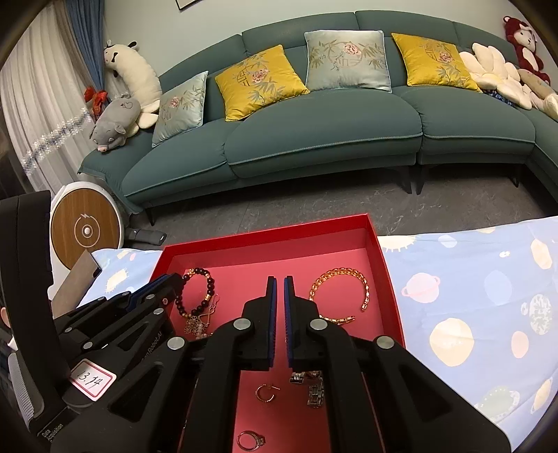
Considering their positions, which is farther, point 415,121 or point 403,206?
point 403,206

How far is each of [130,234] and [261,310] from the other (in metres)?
1.336

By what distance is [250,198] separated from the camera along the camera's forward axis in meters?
1.083

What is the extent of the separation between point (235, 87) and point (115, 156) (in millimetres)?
775

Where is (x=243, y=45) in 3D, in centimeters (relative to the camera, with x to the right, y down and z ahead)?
(-21.6, -111.2, 95.9)

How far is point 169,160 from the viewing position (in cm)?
82.6

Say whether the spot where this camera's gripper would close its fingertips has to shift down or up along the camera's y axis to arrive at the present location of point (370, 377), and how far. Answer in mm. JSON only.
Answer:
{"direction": "down", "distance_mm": 19}

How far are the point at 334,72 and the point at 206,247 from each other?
979 mm

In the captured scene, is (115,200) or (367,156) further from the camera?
(115,200)

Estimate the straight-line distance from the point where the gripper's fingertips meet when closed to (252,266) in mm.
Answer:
121

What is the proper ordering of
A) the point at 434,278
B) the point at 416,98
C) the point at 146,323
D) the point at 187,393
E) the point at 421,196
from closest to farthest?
the point at 187,393, the point at 146,323, the point at 434,278, the point at 416,98, the point at 421,196

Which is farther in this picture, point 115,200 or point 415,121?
point 115,200

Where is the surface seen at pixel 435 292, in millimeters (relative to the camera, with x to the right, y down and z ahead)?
(148, 62, 156)

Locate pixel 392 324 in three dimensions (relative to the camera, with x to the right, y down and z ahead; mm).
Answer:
(81, 71, 128)

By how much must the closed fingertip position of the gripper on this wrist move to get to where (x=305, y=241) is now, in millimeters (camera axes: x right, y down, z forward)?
(26, -21, 89)

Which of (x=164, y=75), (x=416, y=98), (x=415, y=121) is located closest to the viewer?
(x=415, y=121)

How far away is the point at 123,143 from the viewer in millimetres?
946

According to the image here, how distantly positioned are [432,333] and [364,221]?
0.409 feet

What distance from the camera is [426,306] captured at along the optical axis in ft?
0.494

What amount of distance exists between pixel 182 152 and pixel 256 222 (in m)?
0.449

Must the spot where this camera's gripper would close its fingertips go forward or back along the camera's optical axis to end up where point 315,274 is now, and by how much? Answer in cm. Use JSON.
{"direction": "forward", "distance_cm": 8.5}

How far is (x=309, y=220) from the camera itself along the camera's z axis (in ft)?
2.779

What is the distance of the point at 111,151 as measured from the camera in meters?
0.893

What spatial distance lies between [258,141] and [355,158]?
331 mm

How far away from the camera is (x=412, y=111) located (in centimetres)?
54.0

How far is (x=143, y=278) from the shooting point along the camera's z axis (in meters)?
0.282

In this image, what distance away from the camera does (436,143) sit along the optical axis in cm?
53.3
